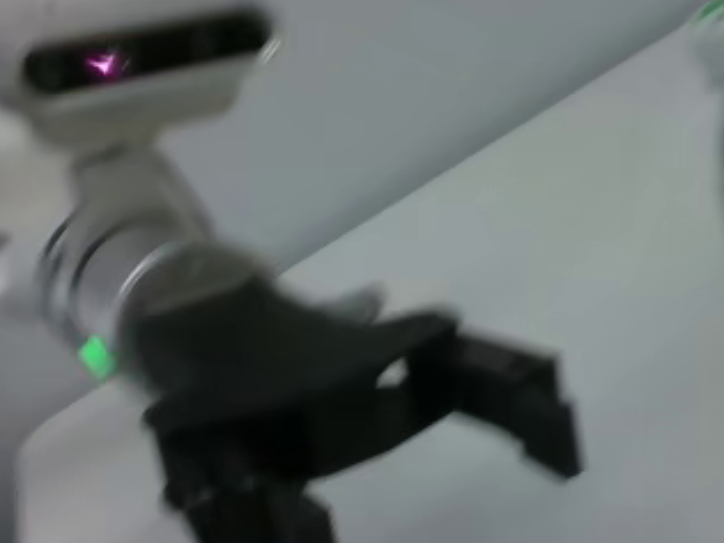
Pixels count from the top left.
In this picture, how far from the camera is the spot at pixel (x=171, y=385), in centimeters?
Depth: 43.6 centimeters.
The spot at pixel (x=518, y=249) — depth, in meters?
Roughly 0.758 meters.
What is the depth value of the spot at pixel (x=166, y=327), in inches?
The camera is 17.9 inches from the spot at pixel (x=166, y=327).
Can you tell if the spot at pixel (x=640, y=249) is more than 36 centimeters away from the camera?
yes
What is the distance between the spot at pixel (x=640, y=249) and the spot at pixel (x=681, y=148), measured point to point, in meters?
0.103 meters or so.
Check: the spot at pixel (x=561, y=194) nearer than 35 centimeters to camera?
no
